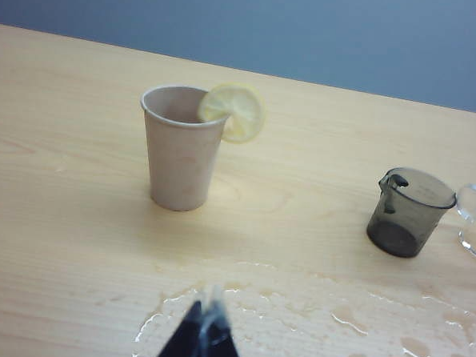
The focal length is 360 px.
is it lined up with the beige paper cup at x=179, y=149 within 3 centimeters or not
No

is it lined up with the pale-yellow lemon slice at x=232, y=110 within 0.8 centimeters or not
No

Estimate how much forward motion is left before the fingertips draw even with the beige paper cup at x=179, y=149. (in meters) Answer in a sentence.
To be level with the beige paper cup at x=179, y=149, the gripper must still advance 0.191 meters.

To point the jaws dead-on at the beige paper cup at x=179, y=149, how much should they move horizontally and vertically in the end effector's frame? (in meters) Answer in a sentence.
To center the beige paper cup at x=179, y=149 on the tool axis, the gripper moves 0.040 meters to the left and 0.044 meters down.

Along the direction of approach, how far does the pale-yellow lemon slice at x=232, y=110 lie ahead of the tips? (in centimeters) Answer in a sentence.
Along the gripper's pointing direction, the pale-yellow lemon slice at x=232, y=110 lies ahead of the fingertips by 21.2 centimeters.

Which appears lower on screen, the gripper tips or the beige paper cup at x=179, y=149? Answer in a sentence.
The gripper tips are lower in the image.

